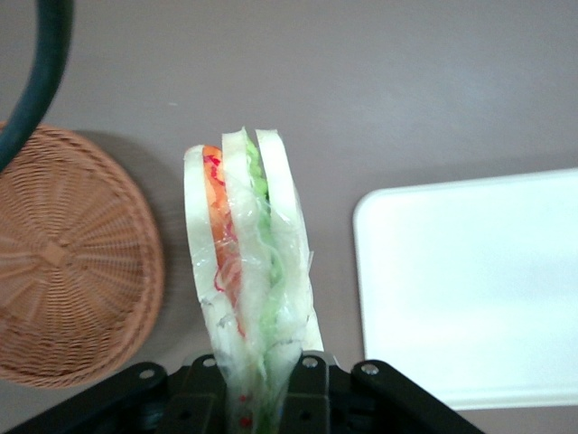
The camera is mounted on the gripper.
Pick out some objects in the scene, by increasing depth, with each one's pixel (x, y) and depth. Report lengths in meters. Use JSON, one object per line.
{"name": "white plastic tray", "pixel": [469, 289], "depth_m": 0.392}
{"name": "round wicker basket", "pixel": [82, 268], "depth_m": 0.407}

